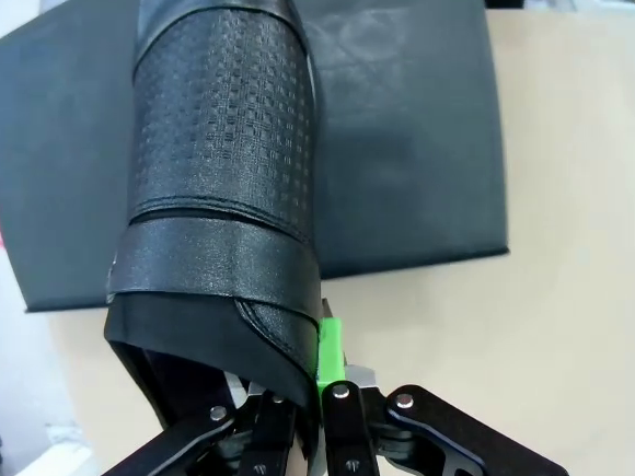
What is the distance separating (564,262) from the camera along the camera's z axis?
325 mm

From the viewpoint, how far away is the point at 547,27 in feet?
1.01

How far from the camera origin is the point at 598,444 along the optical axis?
1.090 ft

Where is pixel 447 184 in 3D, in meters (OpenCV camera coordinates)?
(0.088, -0.036, 0.260)

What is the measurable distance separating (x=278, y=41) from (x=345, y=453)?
121 mm

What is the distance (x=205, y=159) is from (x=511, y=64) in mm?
329

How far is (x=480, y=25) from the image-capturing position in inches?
8.81

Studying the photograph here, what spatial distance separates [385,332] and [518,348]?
0.13m

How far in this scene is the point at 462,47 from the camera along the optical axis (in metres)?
0.23

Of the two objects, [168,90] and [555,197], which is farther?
[555,197]

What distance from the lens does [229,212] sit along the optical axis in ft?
0.35

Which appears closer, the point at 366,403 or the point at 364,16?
the point at 366,403

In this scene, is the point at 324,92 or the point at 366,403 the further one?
the point at 324,92

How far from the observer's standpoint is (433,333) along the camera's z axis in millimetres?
341

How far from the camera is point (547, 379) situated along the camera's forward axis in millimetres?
334

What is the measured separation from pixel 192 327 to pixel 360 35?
8.36 inches

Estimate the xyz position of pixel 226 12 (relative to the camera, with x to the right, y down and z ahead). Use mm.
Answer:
(-30, -74, 114)

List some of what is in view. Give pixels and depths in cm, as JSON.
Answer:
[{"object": "black shoe", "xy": [223, 164], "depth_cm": 10.9}]
